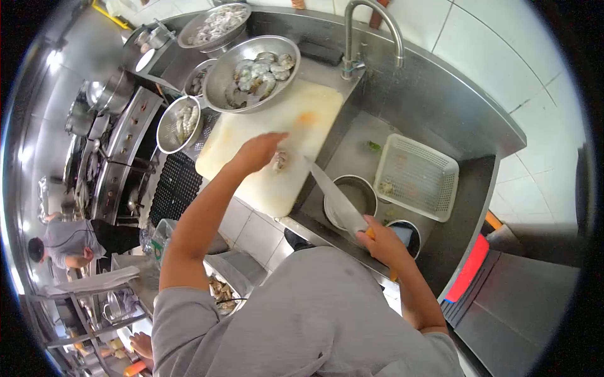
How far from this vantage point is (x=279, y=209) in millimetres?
498

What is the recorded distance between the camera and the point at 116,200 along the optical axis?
1.262 meters

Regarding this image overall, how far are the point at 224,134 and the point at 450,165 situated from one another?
857 mm

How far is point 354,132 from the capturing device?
77.3 centimetres

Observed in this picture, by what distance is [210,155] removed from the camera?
21.49 inches

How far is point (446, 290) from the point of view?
37.5cm

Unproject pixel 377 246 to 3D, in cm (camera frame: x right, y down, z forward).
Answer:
(16.9, 11.7, 36.8)

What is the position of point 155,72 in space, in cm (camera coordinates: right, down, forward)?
(-82.0, -69.4, 74.4)

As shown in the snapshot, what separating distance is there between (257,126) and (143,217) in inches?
79.28

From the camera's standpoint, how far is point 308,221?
72.3 centimetres

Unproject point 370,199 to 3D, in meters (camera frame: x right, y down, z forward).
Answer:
(0.281, 0.031, 0.694)

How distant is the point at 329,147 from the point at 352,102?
223 millimetres

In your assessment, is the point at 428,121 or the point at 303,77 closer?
the point at 303,77

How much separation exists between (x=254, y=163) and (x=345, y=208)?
0.224 meters

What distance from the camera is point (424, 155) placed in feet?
2.198

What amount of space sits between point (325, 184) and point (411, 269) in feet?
0.914

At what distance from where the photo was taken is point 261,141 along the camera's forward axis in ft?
1.315

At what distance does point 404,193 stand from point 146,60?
1643 mm

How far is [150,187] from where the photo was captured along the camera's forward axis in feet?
5.530
